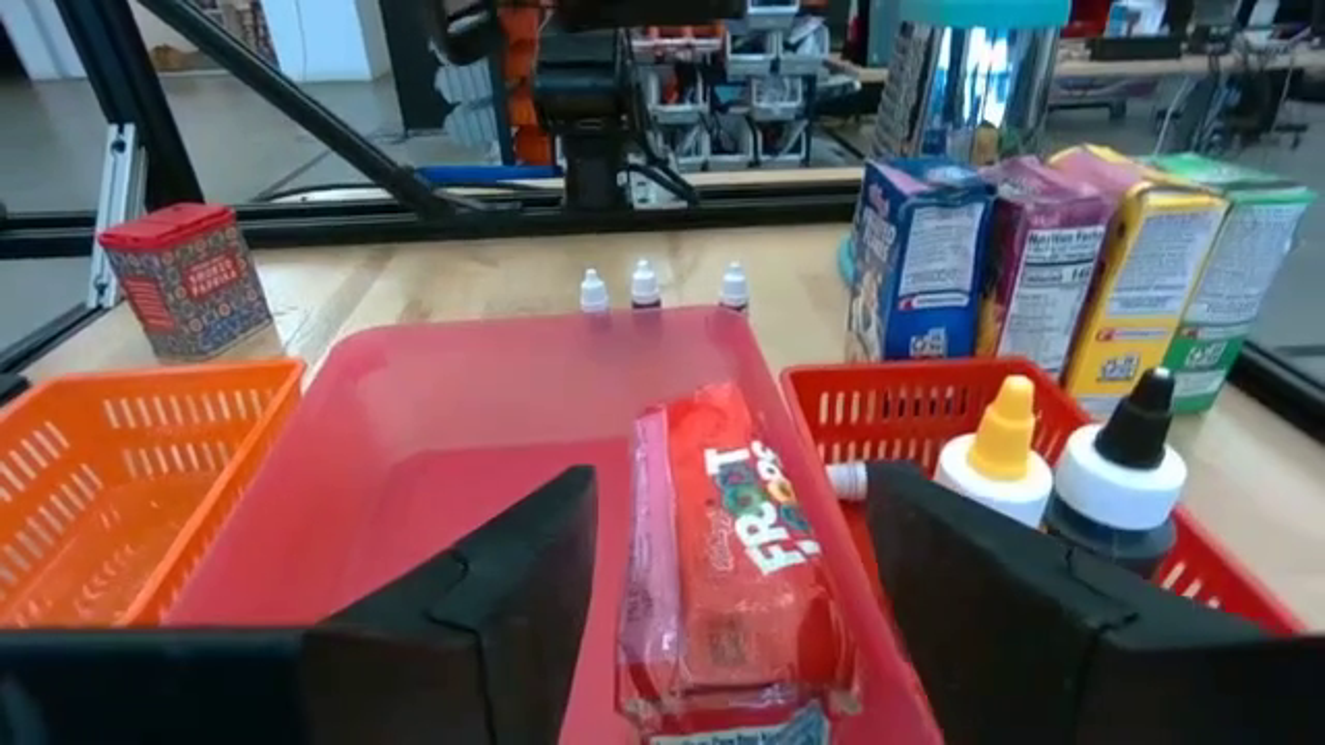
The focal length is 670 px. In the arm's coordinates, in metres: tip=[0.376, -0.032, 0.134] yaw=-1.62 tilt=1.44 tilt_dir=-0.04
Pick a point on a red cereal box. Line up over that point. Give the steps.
Red cereal box: at (738, 549)
Where the gripper would land: (730, 532)
Offset right in the image ≈ 0.001 m
Offset up in the image ≈ -0.003 m
Image right, in the arm's axes = (cos(yaw), sin(yaw)) = (cos(-1.62), sin(-1.62)) = (-0.049, -0.999)
Image up, in the arm's axes = (-sin(yaw), cos(yaw)) = (0.999, -0.049)
Move = offset right · image right + offset up · image up = 0.001 · (-0.049, -0.999) + (-0.003) · (0.999, -0.049) = (-0.003, -0.001) m
Goal = tip + move = (0.376, -0.032) + (-0.003, -0.001) = (0.373, -0.033) m
Length of the move = √((-0.003)² + (-0.001)²) = 0.003 m
Lined up before the move (within 0.02 m)? 0.003 < 0.02, so yes
